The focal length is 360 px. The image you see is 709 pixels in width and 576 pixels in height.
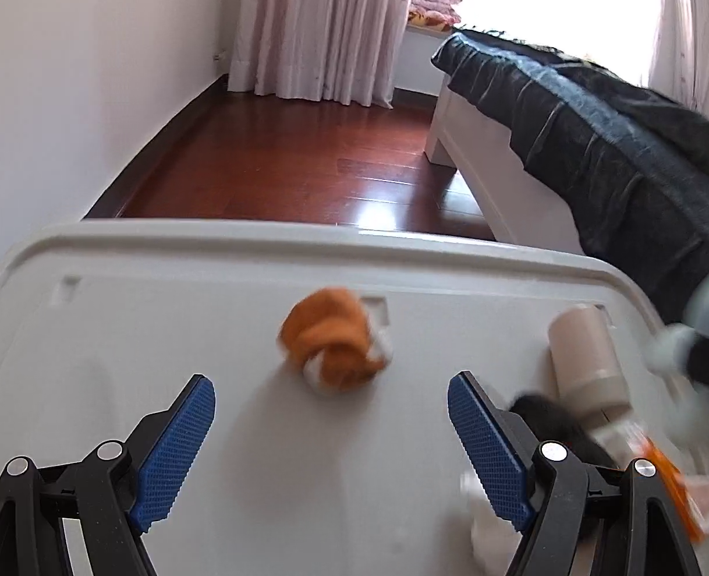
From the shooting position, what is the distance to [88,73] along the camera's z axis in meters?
0.513

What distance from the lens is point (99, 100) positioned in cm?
59.0

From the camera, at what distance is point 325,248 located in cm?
26.8

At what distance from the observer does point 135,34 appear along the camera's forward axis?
2.099 feet

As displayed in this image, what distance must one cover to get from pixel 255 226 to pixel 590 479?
262mm

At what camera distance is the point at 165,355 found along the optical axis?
0.187 meters

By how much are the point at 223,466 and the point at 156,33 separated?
117.8 centimetres

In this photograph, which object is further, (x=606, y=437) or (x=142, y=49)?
(x=142, y=49)

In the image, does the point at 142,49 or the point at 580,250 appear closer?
the point at 580,250

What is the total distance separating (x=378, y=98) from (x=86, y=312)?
1762 mm

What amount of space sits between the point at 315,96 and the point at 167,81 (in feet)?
2.554

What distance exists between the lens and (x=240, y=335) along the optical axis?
208 mm

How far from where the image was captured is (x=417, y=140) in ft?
4.650

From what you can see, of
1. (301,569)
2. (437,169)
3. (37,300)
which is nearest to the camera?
(301,569)

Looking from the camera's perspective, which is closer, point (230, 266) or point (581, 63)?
point (230, 266)

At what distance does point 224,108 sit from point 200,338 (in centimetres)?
155.0

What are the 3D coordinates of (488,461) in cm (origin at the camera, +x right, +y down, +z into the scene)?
(3.6, 4.5, 8.2)

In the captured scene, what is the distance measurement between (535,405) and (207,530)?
180mm

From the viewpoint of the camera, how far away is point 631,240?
35.0 cm

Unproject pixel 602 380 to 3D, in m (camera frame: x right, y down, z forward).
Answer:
(0.152, 0.056, 0.175)

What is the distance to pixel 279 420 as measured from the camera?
6.95 inches

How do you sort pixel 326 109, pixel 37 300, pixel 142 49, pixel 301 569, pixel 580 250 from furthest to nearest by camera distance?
pixel 326 109, pixel 142 49, pixel 580 250, pixel 37 300, pixel 301 569

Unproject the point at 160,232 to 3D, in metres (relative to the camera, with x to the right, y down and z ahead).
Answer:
(-0.149, -0.044, 0.246)
